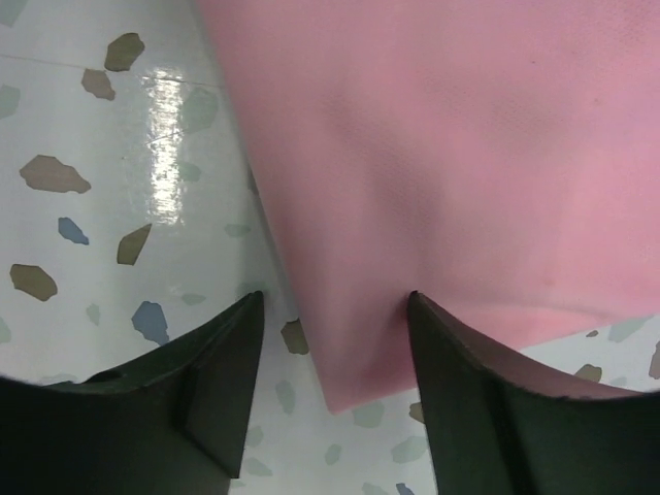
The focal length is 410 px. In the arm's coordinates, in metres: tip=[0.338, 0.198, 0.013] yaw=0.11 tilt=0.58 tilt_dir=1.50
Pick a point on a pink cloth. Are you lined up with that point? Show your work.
Pink cloth: at (452, 150)
Going straight down, the gripper lands at: (334, 302)
Offset right in the image ≈ 0.037 m
Offset up in the image ≈ 0.054 m
Image right, in the arm's axes = (cos(yaw), sin(yaw)) = (cos(0.11), sin(0.11)) = (0.994, 0.110)
Image up, in the arm's axes = (-sin(yaw), cos(yaw)) = (-0.110, 0.994)
Move = offset right * image right + offset up * image up = 0.037 * (0.994, 0.110) + 0.054 * (-0.110, 0.994) = (0.031, 0.058) m
Target = tip + move = (0.338, 0.198) + (0.031, 0.058) = (0.369, 0.256) m
Distance to move = sqrt(0.031^2 + 0.058^2) = 0.066 m
Lined up (within 0.02 m)? 0.066 >= 0.02, so no
